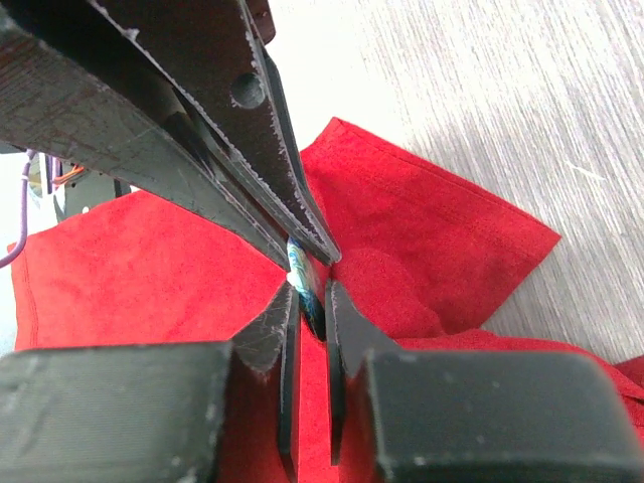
The depth of the point at (24,276) exceeds that of the point at (539,92) by 16 centimetres.
Checking the point at (346,70) against the point at (59,101), the farther from the camera turns out to be the point at (346,70).
In camera coordinates, the point at (427,283) has a depth of 28 centimetres.
